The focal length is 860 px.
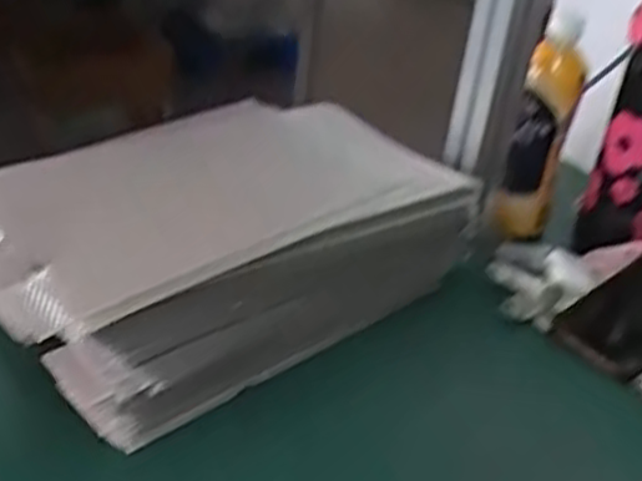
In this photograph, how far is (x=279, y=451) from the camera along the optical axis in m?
0.597

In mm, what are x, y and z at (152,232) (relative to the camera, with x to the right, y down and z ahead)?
(-162, -8, 821)

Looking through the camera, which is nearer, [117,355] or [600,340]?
[117,355]

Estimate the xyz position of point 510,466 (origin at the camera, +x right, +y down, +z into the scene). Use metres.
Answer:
(0.142, 0.169, 0.641)

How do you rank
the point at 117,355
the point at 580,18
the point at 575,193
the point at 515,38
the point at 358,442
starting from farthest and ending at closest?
1. the point at 575,193
2. the point at 580,18
3. the point at 515,38
4. the point at 358,442
5. the point at 117,355

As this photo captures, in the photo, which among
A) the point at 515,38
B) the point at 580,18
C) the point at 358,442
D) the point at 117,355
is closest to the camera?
the point at 117,355

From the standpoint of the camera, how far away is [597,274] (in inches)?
31.20

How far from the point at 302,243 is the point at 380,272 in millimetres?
100

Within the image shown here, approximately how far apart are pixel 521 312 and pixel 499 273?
41 mm

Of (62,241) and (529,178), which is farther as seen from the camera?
(529,178)

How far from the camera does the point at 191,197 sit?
2.769ft

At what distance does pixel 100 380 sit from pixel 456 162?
1.281ft

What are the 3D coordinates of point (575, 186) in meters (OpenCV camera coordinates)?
(0.259, -0.055, 0.877)

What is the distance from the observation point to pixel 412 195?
68.3 centimetres

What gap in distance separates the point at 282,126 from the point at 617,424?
1.394 ft

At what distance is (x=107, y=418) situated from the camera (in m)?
0.573

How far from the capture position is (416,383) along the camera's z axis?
2.183 feet

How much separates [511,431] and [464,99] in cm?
29.0

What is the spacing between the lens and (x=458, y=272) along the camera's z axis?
2.618ft

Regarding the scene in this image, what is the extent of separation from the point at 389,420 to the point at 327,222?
0.510 feet

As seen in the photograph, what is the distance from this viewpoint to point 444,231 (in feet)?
2.346

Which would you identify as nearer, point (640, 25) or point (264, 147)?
point (640, 25)

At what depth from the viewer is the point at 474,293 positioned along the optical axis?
768 mm
